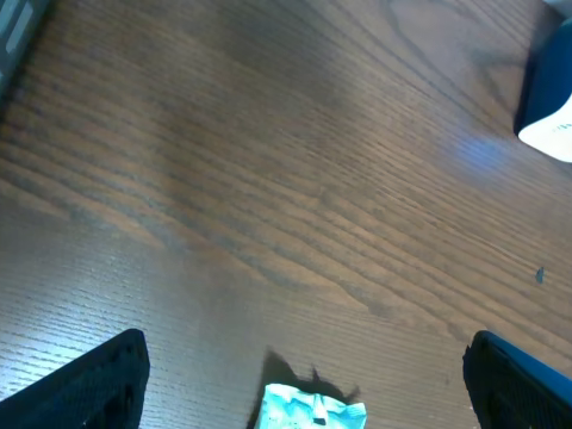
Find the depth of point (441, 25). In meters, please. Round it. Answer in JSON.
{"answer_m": 0.34}
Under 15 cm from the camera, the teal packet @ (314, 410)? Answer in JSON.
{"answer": false}
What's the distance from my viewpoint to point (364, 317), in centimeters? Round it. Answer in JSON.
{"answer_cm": 30}
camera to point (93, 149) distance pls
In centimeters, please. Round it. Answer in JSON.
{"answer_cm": 25}
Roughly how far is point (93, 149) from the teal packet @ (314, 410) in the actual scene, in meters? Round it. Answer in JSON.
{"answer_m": 0.23}
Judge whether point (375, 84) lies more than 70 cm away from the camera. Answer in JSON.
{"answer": false}
